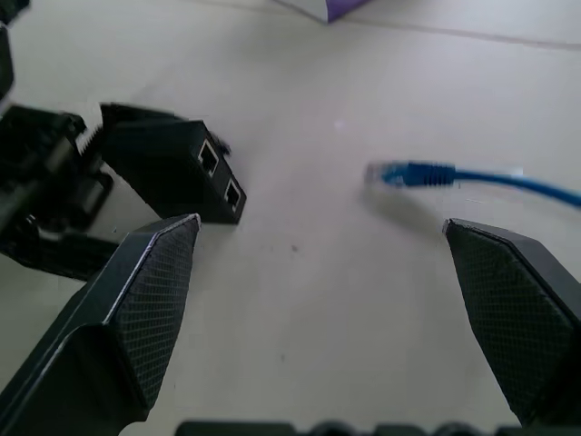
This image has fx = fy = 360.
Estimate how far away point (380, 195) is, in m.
0.171
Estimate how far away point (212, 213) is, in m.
0.177
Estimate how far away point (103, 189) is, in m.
0.196
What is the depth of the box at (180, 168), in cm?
15.7
